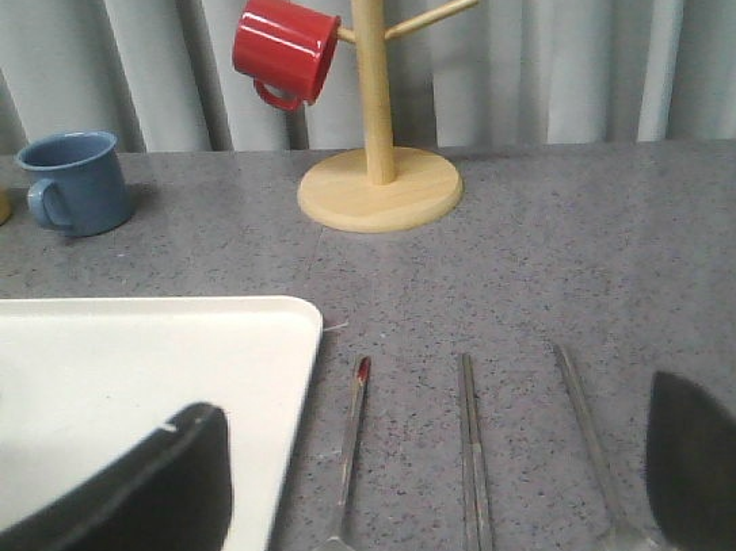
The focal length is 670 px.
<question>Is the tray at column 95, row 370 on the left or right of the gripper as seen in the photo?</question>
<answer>Left.</answer>
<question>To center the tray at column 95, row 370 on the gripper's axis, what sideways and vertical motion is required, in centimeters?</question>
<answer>21 centimeters to the left, 14 centimeters down.</answer>
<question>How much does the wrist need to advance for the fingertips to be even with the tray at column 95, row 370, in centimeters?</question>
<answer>27 centimeters.</answer>
